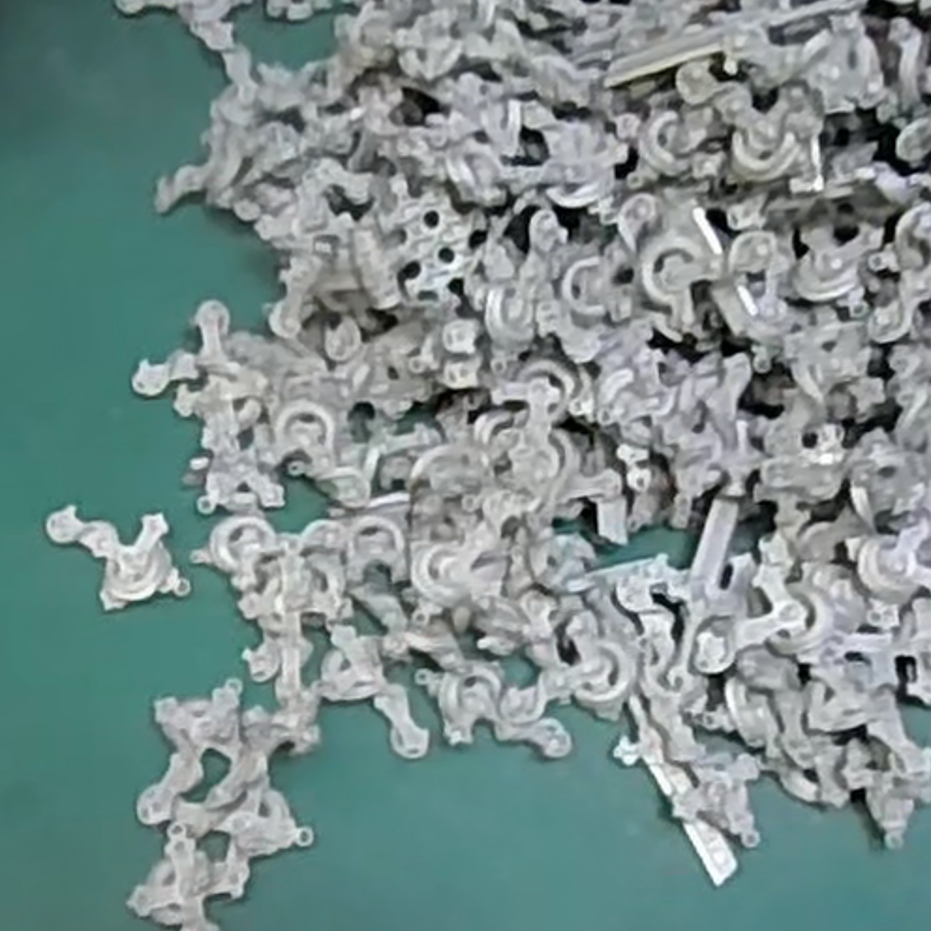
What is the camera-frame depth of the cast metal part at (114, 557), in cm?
45.3
